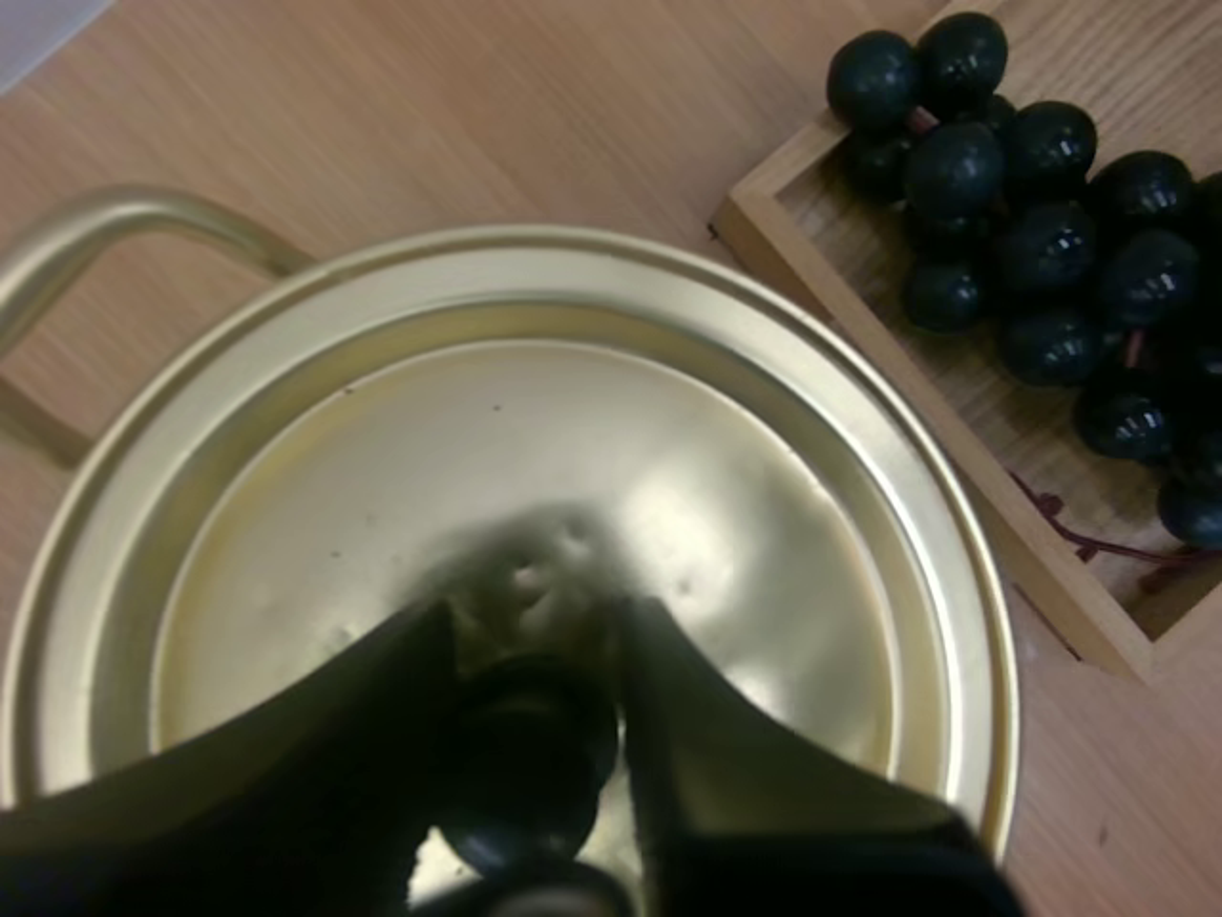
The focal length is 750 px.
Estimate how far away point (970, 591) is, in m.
0.130
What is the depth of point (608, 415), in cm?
13.7
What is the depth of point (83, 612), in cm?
12.1
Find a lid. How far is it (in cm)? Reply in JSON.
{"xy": [537, 425], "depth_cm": 13.7}
